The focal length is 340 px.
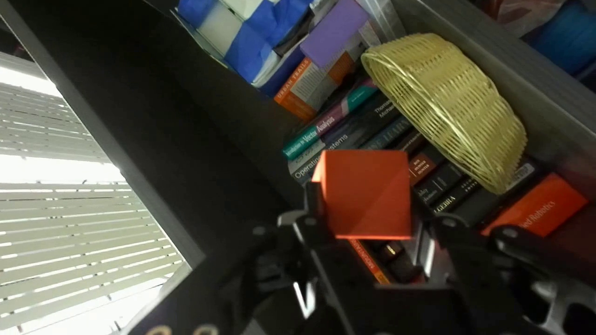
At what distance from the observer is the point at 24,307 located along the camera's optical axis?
2856 millimetres

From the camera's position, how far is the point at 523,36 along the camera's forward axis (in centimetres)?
44.1

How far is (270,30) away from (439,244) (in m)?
0.41

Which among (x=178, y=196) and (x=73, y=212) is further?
(x=73, y=212)

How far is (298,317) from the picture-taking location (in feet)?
1.40

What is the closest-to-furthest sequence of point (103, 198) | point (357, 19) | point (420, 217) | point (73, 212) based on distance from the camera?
point (420, 217) → point (357, 19) → point (73, 212) → point (103, 198)

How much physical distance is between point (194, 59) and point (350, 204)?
750 mm

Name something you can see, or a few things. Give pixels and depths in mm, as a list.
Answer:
- teal-and-purple textbook (328,122): 523 mm

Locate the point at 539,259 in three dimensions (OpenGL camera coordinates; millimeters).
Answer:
(74, -28, -105)

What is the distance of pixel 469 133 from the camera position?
320 mm

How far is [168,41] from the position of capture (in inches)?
32.21

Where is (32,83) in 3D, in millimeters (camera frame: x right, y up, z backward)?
(-3795, 1200, -4877)

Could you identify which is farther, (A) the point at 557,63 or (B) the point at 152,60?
(B) the point at 152,60

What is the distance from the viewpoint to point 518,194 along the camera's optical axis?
0.42m

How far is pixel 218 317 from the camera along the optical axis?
82mm

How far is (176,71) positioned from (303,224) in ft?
2.58

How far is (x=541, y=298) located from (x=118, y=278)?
4.32m

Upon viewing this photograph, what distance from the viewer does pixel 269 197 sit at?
0.66 metres
